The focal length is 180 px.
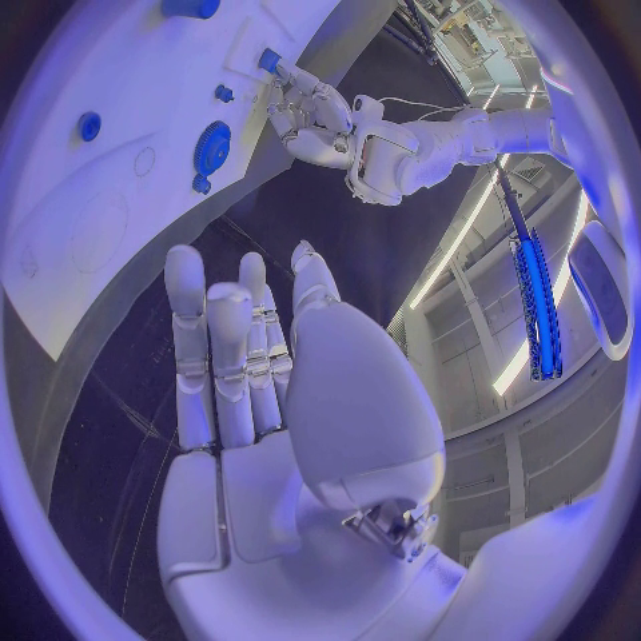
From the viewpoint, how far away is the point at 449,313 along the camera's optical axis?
8.116 ft

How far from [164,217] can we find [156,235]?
0.022 m

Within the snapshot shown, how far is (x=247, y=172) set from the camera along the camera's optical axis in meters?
0.339

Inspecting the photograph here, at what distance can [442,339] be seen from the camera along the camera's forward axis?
244.3cm

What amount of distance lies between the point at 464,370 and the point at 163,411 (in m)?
2.970

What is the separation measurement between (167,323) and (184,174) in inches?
25.30

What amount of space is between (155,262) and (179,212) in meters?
0.065

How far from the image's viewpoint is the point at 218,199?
0.284 m

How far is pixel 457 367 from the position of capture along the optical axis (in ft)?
6.645

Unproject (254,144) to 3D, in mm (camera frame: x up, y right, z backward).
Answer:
(277, -118, -282)

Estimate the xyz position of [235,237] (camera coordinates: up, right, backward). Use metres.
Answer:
(0.382, -0.452, -0.943)

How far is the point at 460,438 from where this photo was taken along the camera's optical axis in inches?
50.38

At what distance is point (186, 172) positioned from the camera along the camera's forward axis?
0.522ft

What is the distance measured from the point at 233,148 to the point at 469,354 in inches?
113.60

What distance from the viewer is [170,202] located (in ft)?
0.529

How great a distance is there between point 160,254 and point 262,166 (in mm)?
327

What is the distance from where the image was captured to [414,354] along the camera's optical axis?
183.7cm

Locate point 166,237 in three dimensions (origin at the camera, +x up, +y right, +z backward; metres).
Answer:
(0.092, -0.204, -0.190)
